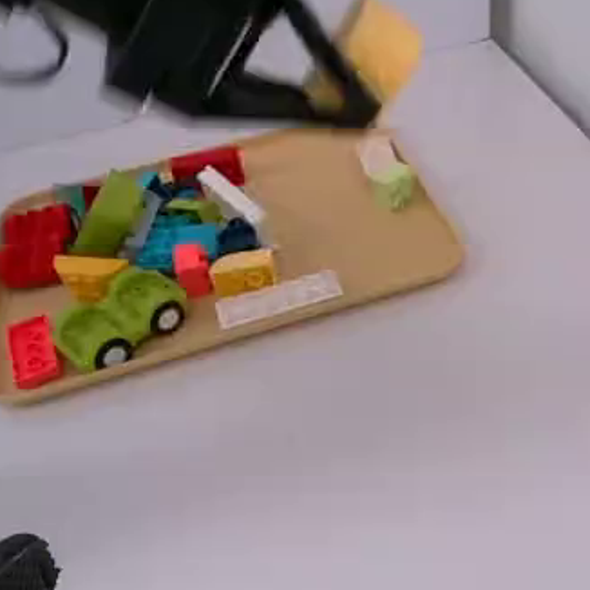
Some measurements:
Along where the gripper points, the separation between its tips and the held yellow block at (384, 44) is 24.1cm.
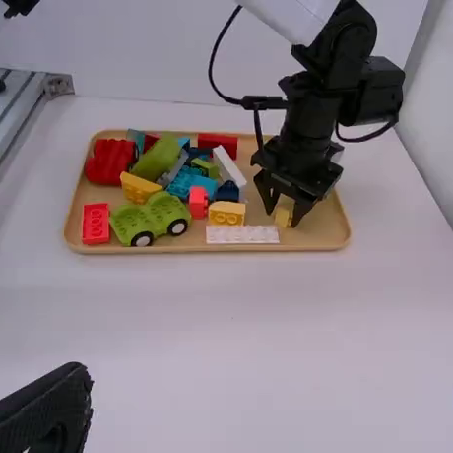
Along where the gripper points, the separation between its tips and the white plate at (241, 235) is 39.2cm.
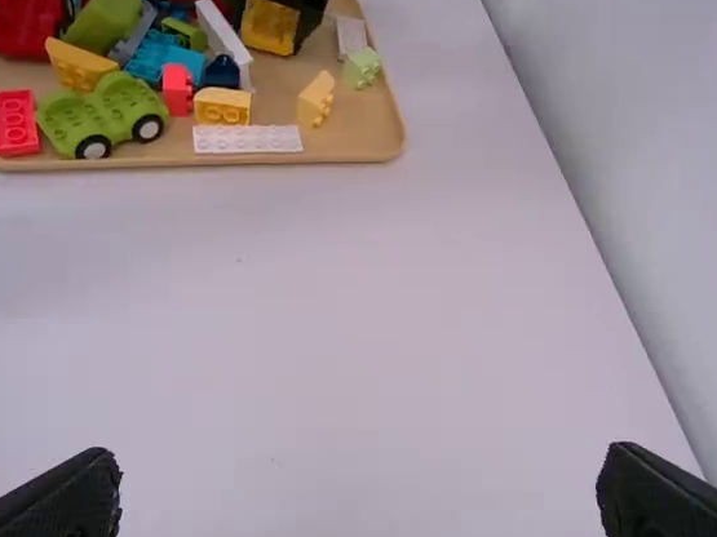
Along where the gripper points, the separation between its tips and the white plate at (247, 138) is 39.9cm.
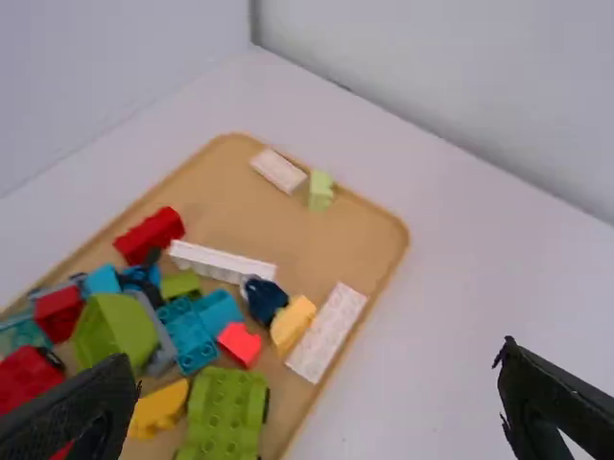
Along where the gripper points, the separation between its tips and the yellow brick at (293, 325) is 18.2cm.
